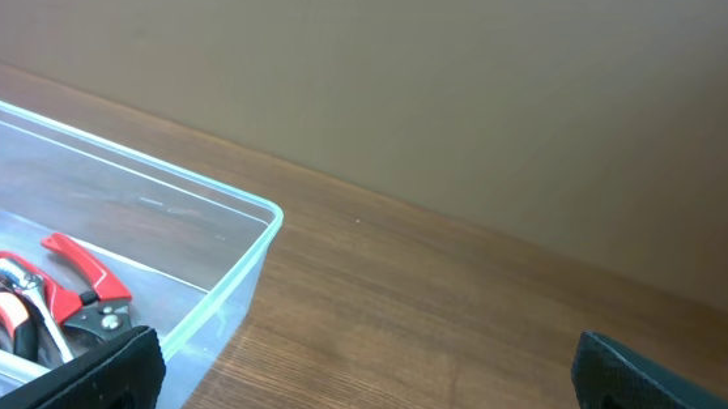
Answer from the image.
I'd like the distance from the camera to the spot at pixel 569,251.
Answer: 63.7 centimeters
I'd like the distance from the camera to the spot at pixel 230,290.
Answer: 23.8 centimeters
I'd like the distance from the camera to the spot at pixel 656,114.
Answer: 53.9 centimeters
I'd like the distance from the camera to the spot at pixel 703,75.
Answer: 51.2 centimeters
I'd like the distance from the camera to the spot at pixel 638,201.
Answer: 58.9 centimeters
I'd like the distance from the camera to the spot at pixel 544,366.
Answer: 40.3 centimeters
